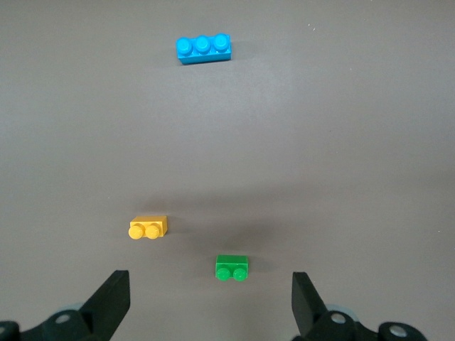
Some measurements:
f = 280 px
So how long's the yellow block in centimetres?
6.7
